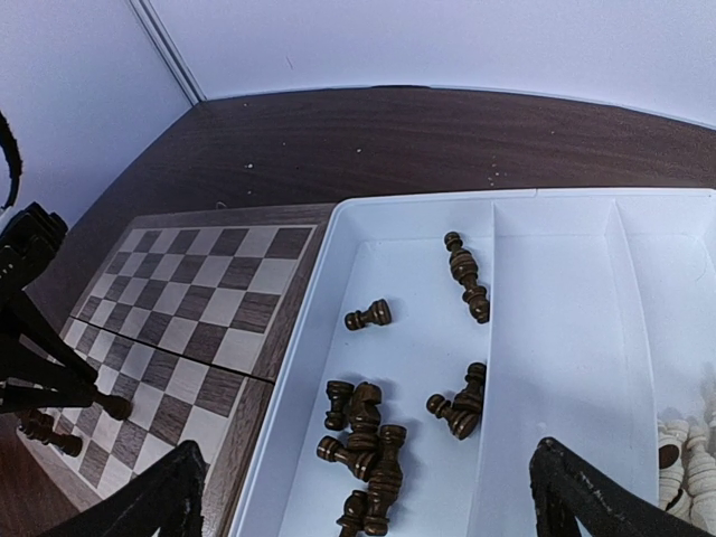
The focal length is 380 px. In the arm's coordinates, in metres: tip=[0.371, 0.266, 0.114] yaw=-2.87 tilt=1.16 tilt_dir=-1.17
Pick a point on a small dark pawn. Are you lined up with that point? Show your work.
Small dark pawn: pixel (339, 391)
Where the gripper would land if it went straight down: (429, 500)
Gap right in the image ≈ -0.042 m
Gap up in the image ≈ 0.062 m
Image right, in the arm's axes = (cos(yaw), sin(yaw)) = (cos(-2.87), sin(-2.87)) = (-0.963, -0.268)
Image up, in the arm's axes = (-sin(yaw), cos(yaw)) = (0.268, -0.963)
Move = gap right × image right + gap up × image up = -0.042 × (-0.963, -0.268) + 0.062 × (0.268, -0.963) = (0.057, -0.048) m
Goal = tip + move = (0.371, 0.266) + (0.057, -0.048) = (0.428, 0.218) m
Length of the move = √(0.057² + (-0.048)²) = 0.075 m
Lined up (within 0.02 m)? 0.075 ≥ 0.02, so no
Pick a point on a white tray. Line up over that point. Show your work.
White tray: pixel (597, 341)
Where the gripper would land if it went straight down: (429, 500)
Gap right in the image ≈ 0.103 m
Gap up in the image ≈ 0.068 m
Image right, in the arm's axes = (cos(yaw), sin(yaw)) = (cos(-2.87), sin(-2.87)) = (-0.963, -0.268)
Image up, in the arm's axes = (-sin(yaw), cos(yaw)) = (0.268, -0.963)
Move = gap right × image right + gap up × image up = 0.103 × (-0.963, -0.268) + 0.068 × (0.268, -0.963) = (-0.081, -0.093) m
Goal = tip + move = (0.371, 0.266) + (-0.081, -0.093) = (0.290, 0.173) m
Length of the move = √((-0.081)² + (-0.093)²) = 0.123 m
Lined up already (within 0.02 m)? 0.123 ≥ 0.02, so no
